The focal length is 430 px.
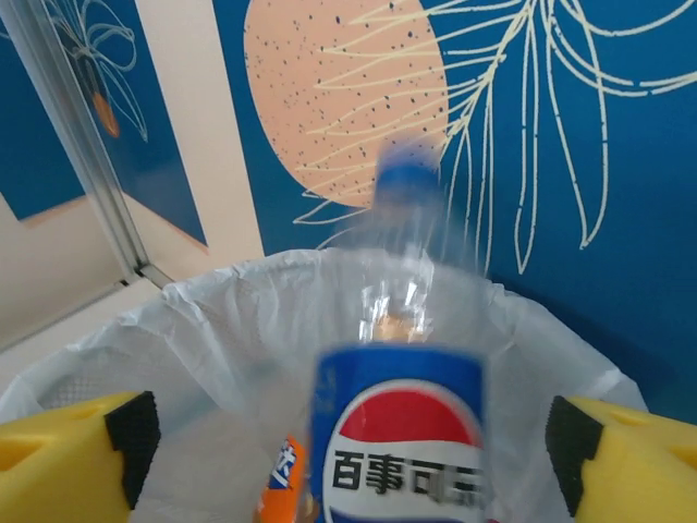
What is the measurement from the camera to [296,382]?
293 millimetres

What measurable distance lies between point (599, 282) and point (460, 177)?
8.9 cm

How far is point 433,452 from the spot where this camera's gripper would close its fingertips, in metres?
0.039

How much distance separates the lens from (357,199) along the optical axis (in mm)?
305

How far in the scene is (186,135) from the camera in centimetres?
43.3

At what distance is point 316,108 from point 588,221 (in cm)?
18.1

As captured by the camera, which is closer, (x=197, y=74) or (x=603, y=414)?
(x=603, y=414)

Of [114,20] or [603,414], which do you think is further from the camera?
[114,20]

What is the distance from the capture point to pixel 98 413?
0.258 ft

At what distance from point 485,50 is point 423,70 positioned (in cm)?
3.5

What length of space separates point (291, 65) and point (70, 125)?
1.602 ft

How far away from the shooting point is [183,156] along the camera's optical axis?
462 mm

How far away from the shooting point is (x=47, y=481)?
0.062 meters

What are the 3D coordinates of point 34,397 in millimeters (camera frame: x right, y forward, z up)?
(-137, 186, -59)

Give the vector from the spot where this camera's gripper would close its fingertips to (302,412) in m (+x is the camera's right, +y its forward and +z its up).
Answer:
(-0.033, 0.212, -0.074)

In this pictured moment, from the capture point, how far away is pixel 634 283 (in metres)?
0.200

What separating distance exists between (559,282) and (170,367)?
0.719ft

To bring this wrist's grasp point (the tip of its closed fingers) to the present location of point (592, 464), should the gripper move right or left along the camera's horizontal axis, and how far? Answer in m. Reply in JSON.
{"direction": "right", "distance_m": 0.044}

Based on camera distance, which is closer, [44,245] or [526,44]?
[526,44]

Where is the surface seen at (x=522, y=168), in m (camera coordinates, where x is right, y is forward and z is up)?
(0.087, 0.211, 0.046)

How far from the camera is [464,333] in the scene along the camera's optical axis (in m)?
0.235

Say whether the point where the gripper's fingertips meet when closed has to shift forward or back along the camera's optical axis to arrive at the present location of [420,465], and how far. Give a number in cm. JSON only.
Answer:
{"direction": "forward", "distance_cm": 2.3}

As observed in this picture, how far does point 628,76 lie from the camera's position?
164 mm

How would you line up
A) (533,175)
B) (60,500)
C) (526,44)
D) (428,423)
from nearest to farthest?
(60,500) → (428,423) → (526,44) → (533,175)

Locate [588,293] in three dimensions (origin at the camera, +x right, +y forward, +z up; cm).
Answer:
(12.5, 21.9, -1.6)

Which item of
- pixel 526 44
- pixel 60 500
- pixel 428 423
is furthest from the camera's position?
pixel 526 44

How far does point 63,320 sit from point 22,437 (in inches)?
26.51
